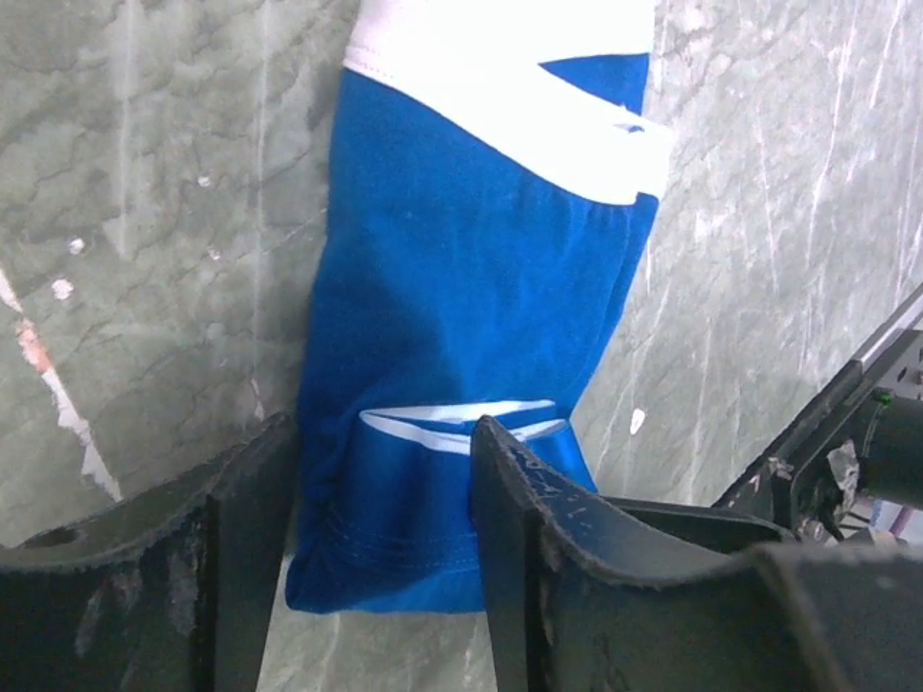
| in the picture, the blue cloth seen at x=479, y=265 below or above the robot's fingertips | above |
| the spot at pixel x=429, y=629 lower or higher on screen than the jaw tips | lower |
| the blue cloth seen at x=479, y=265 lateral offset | right 24 mm |
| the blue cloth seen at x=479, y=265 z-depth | 152 mm |
